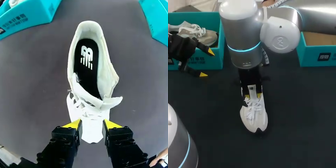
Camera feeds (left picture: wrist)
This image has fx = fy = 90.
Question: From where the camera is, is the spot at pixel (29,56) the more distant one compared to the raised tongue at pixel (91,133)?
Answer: yes

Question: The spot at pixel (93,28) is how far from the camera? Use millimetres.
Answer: 129mm or so.

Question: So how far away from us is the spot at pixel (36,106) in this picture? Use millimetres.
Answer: It's 240mm away.

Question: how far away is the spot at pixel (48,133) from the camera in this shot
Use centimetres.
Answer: I'd estimate 24.1cm.

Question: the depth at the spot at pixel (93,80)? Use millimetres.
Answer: The spot at pixel (93,80) sits about 205mm away.

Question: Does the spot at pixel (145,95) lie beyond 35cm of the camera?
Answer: no

